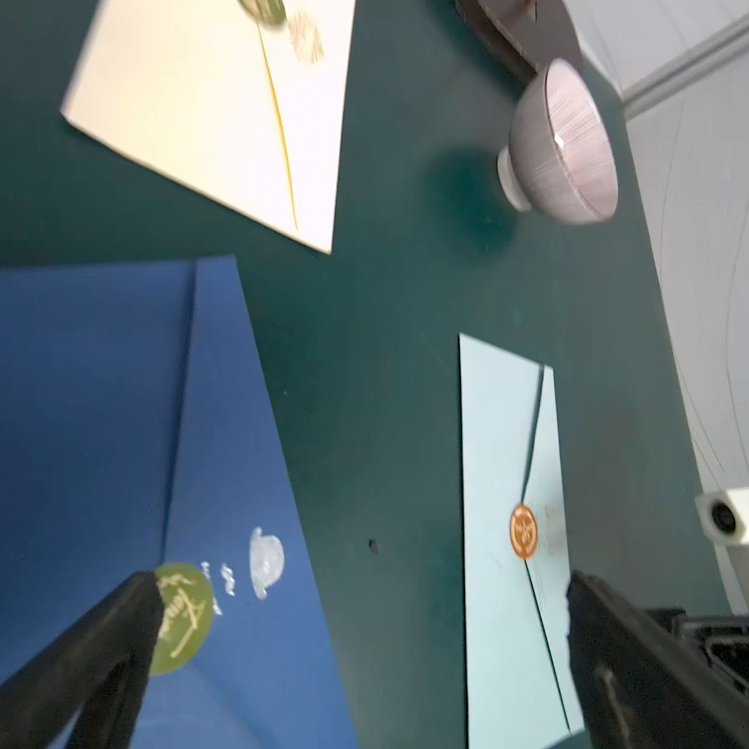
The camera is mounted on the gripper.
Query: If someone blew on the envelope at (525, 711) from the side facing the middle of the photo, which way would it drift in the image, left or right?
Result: Right.
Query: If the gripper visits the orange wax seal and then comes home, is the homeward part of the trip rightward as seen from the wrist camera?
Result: No.
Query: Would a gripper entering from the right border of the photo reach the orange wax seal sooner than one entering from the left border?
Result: Yes.
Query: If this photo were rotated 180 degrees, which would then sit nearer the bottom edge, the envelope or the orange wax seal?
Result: The orange wax seal.
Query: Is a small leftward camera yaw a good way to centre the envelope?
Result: No.
